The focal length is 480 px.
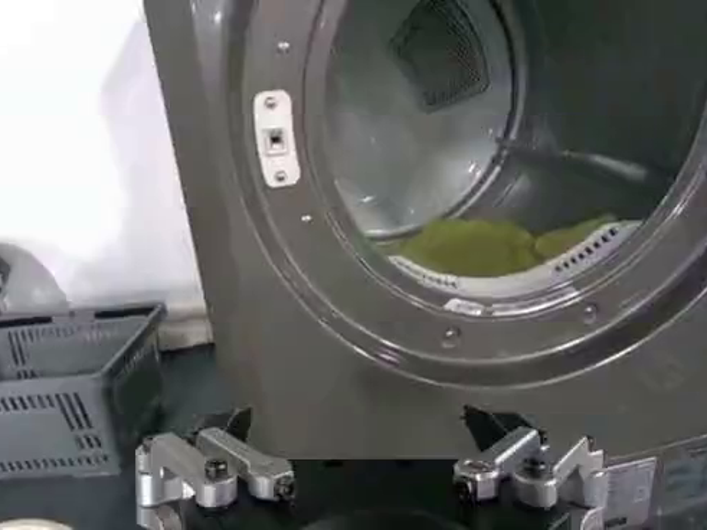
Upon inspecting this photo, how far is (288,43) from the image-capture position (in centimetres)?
3.1

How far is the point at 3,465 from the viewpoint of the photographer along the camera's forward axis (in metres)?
0.060

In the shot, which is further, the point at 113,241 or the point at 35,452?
the point at 113,241

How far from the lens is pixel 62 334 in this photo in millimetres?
74

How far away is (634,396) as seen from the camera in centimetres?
4.4

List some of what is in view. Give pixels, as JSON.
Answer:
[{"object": "clothes", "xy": [483, 242]}]

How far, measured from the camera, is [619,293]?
0.138 ft

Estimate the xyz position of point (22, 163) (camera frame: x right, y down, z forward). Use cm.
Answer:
(-5.8, -1.8, 8.0)

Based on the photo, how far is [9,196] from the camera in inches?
3.19

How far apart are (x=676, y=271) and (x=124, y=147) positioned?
0.081 m

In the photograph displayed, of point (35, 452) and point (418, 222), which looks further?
point (418, 222)

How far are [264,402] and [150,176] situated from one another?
0.199 ft

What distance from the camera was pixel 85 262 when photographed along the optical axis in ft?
0.284

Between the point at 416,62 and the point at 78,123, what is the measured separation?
58mm

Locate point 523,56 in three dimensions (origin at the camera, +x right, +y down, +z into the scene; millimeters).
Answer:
(28, -34, 80)

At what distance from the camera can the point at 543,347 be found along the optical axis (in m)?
0.042
